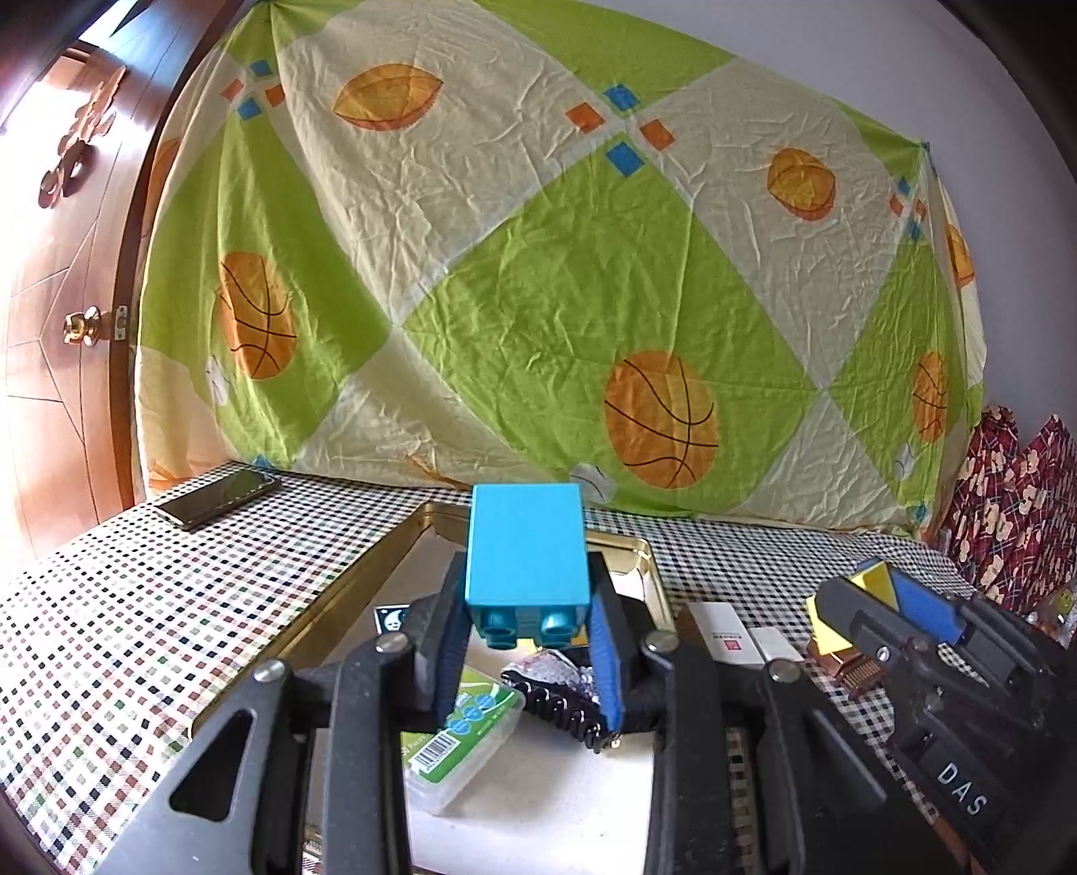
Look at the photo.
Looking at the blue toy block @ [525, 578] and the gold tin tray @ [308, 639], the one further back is the gold tin tray.
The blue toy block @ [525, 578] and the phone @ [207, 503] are 42 centimeters apart.
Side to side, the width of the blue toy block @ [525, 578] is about 3 centimeters.
